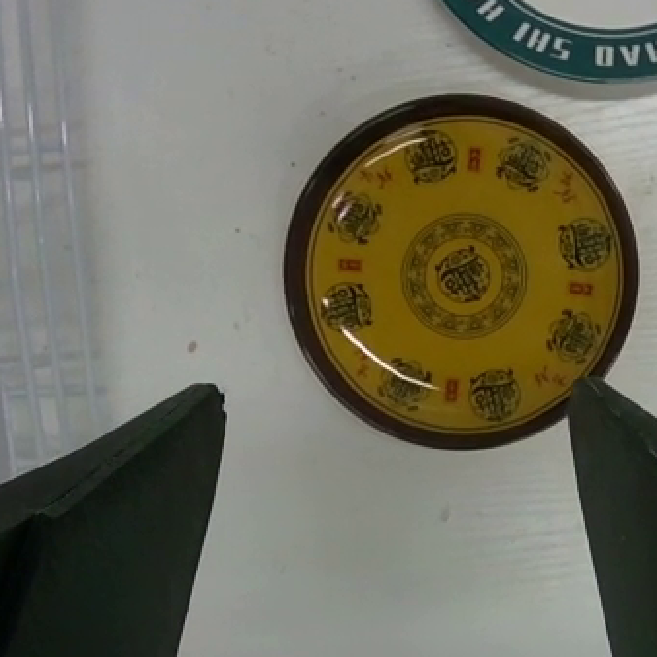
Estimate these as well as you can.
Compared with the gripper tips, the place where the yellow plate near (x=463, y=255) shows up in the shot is higher.
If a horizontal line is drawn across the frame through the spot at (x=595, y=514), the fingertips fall above it.
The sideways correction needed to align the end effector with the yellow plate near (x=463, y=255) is 2.4 cm to the right.
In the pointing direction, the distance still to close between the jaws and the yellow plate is 14.9 cm.
